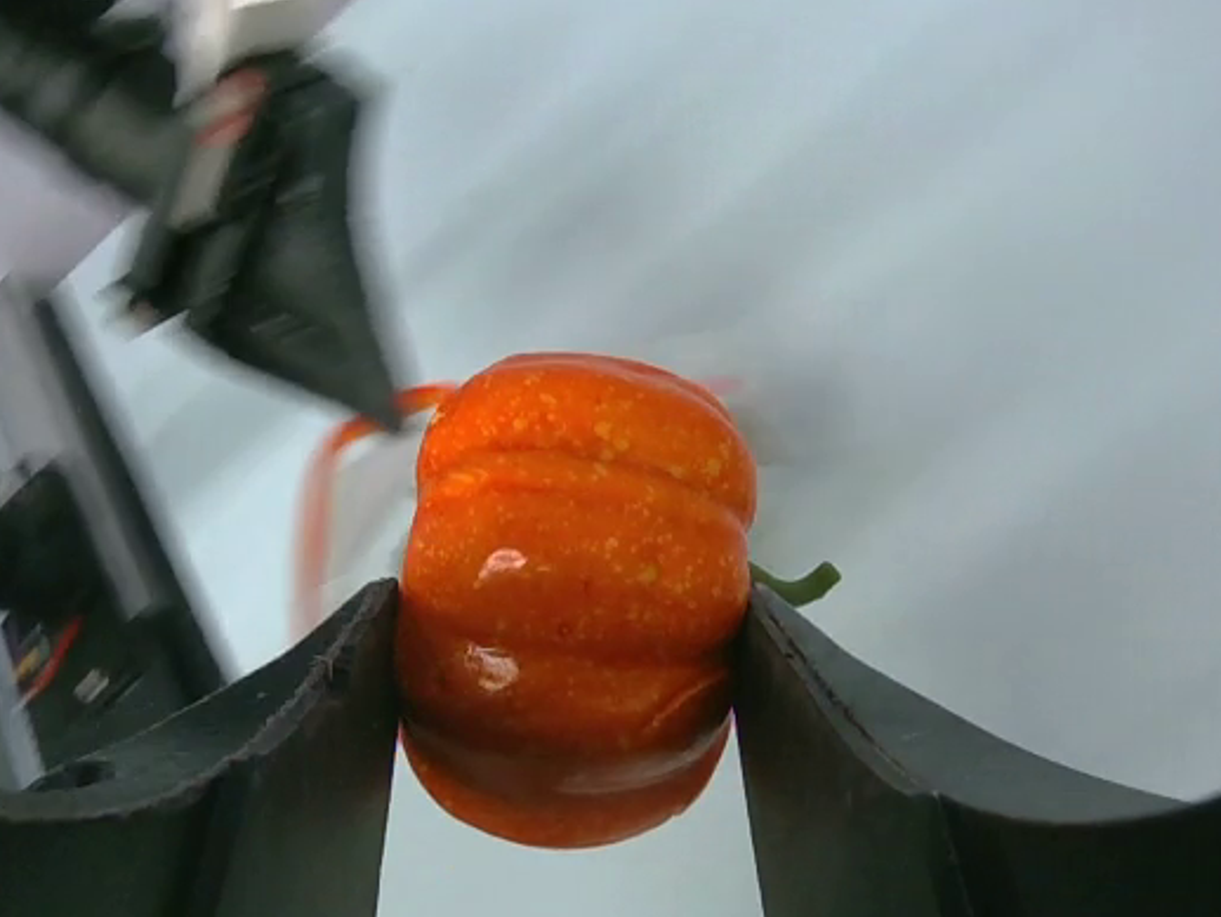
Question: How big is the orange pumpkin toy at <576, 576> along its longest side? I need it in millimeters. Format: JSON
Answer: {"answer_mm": 72}

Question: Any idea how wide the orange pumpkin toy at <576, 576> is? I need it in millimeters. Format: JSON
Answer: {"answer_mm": 49}

